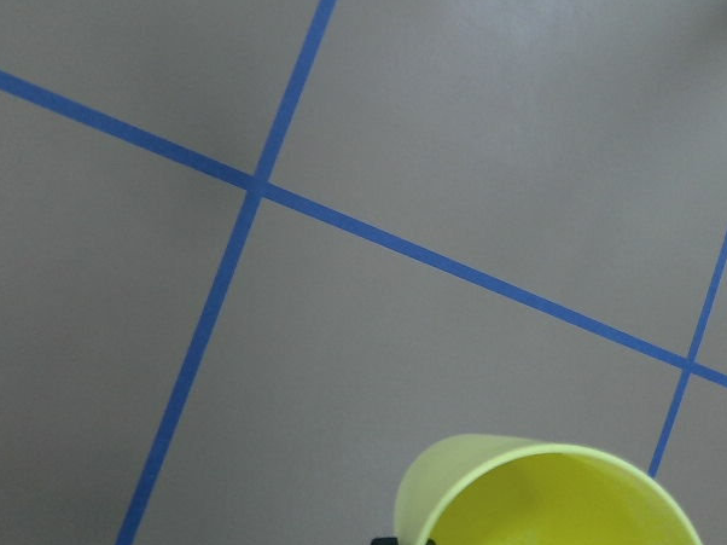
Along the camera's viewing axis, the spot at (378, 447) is 15.7 inches out.
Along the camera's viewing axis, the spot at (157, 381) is 13.7 inches out.
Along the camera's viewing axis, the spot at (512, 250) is 16.6 inches out.
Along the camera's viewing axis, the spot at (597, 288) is 17.7 inches out.
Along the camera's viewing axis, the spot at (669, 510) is 7.2 inches out.
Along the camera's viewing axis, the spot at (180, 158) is 13.5 inches out.
